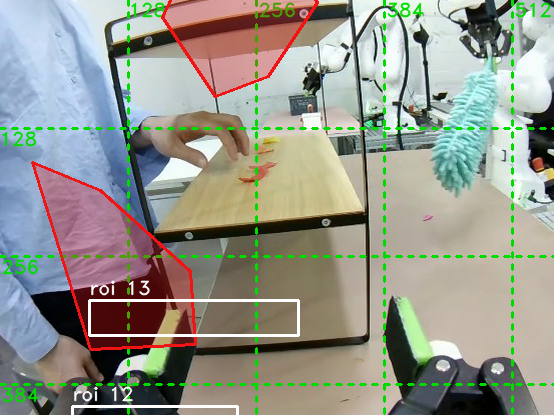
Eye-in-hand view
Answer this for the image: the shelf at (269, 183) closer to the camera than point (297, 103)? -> yes
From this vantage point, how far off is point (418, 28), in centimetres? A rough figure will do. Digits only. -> 213
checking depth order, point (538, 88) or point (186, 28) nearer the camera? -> point (186, 28)
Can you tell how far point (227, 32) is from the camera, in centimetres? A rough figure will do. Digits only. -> 26
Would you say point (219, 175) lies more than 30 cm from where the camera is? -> yes
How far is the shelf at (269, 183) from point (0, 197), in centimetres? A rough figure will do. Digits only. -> 35
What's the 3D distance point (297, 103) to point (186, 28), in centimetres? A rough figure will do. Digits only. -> 240
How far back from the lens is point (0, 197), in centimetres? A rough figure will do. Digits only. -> 37
